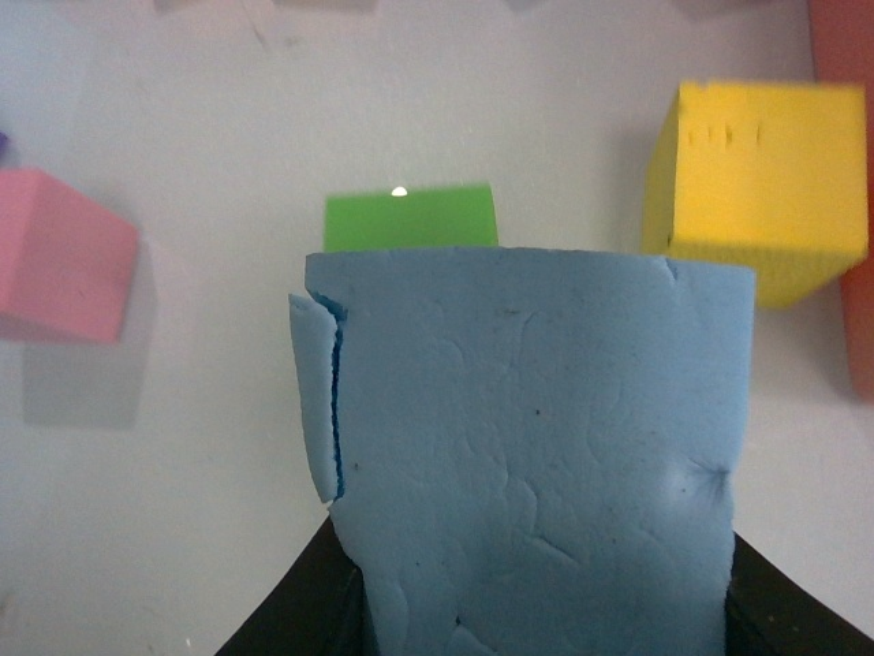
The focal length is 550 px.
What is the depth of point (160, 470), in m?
0.26
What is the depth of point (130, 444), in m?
0.26
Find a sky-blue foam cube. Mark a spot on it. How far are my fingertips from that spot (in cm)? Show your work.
Where the fingertips would meet: at (480, 456), depth ≈ 10.0 cm
Sky-blue foam cube: at (533, 438), depth ≈ 6.7 cm
Forward = object depth - fingertip depth = 6.7 - 10.0 = -3.3 cm
Right of the fingertips ≈ 0.4 cm
Down from the fingertips ≈ -1.0 cm
Straight-line distance = sqrt(forward^2 + right^2 + down^2) = sqrt((-3.3)^2 + 0.4^2 + (-1.0)^2) = 3.5 cm
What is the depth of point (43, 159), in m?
0.31
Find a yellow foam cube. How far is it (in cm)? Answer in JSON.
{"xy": [758, 185], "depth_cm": 18.0}
